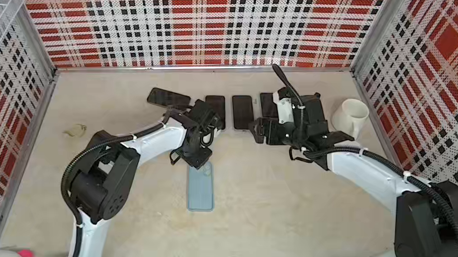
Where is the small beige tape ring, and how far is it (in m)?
(78, 129), 1.045 m
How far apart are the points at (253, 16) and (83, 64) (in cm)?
67.4
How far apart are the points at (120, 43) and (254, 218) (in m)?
0.759
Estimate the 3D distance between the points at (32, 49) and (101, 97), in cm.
29.6
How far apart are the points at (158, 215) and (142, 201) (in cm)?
6.3
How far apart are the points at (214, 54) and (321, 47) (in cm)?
40.3
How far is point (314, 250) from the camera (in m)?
0.829
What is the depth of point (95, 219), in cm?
53.9
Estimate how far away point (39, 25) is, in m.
1.115
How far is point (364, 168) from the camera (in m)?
0.553
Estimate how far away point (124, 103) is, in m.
1.133
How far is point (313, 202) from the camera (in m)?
0.904
